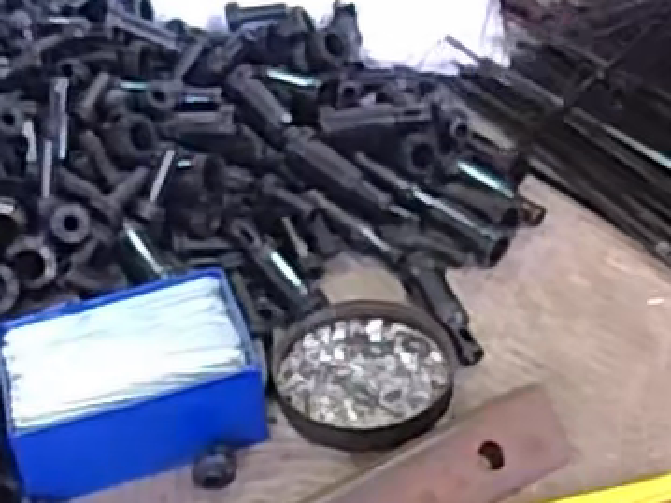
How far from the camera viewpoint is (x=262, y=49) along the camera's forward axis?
28.61 inches

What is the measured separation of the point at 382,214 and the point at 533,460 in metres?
0.185

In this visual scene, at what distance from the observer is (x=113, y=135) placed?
2.046 ft

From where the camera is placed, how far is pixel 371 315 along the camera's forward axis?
1.992 ft

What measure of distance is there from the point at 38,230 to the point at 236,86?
162mm

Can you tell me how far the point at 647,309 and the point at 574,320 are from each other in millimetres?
38

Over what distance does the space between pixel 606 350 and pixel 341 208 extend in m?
0.167

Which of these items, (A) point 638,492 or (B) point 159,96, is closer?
(A) point 638,492

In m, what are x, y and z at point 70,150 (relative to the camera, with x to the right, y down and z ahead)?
(-0.139, -0.053, 0.623)

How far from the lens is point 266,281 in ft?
2.016

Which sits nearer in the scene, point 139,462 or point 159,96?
point 139,462

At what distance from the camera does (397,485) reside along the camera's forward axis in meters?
0.507

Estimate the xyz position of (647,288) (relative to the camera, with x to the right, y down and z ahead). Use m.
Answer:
(0.164, 0.019, 0.615)

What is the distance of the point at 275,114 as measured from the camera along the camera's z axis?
2.254 ft

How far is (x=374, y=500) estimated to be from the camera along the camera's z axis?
503 mm

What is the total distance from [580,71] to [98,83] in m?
0.307

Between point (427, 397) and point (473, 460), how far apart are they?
0.053 metres

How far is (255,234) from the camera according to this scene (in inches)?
24.77

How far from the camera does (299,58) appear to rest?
73.3 centimetres

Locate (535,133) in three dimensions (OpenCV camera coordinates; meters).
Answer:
(0.121, -0.071, 0.707)
